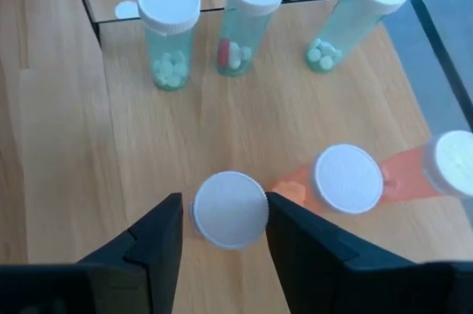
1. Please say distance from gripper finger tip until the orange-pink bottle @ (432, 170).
approx. 3.2 inches
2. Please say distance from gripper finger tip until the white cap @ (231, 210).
approx. 0.4 inches
